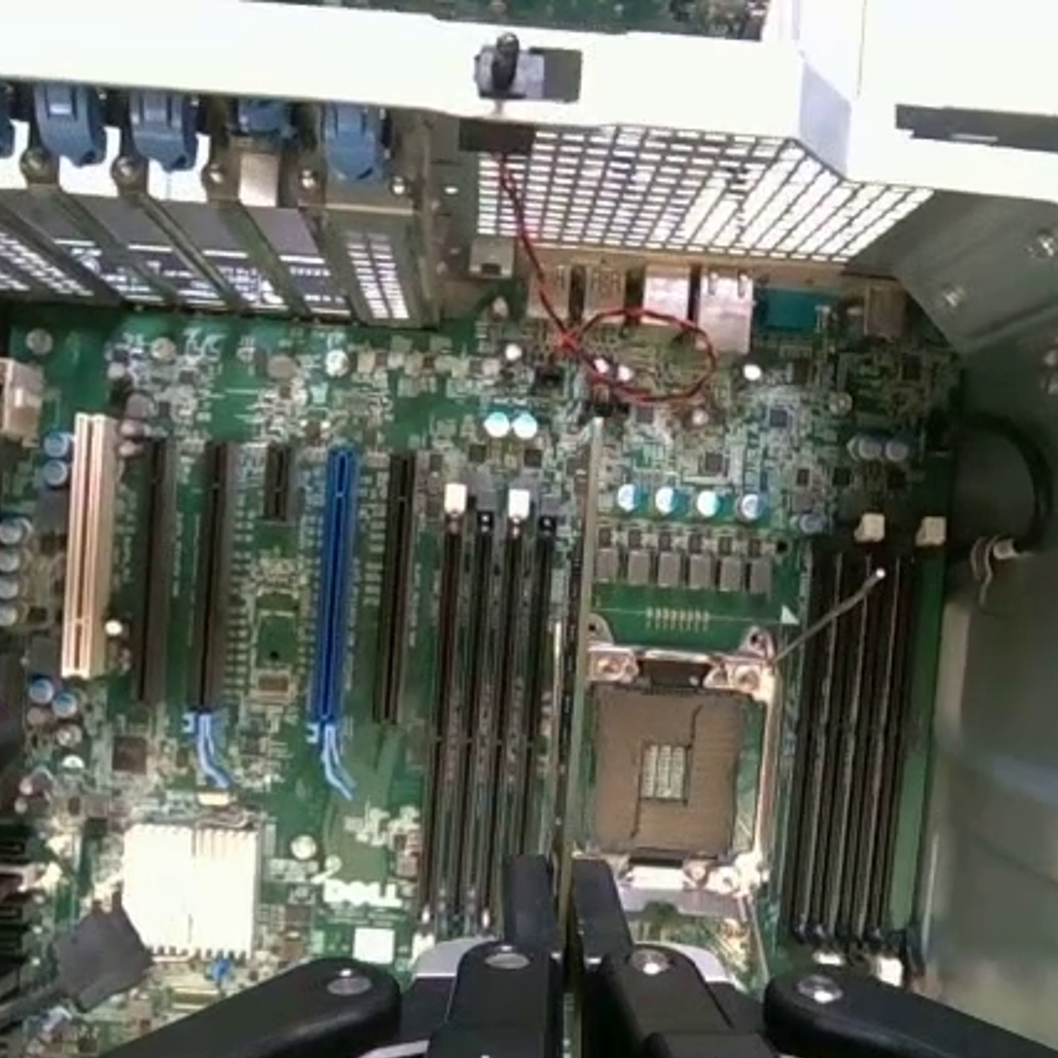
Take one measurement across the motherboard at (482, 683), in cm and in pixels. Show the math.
Physical size ≈ 30.6 cm
Opposite edges: (23, 699), (932, 668)
Size in the image = √((932 - 23)² + (699 - 668)²) = 910 px
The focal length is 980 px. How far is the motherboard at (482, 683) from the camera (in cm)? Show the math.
Distance = focal length × physical size / size in the image = 980 × 30.6 / 910 = 33.0 cm
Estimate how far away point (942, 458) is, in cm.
33.0
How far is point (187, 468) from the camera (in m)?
0.325
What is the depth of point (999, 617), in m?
0.304
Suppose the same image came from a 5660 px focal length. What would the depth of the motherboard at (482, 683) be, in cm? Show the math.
Distance = focal length × physical size / size in the image = 5660 × 30.6 / 910 = 190.3 cm
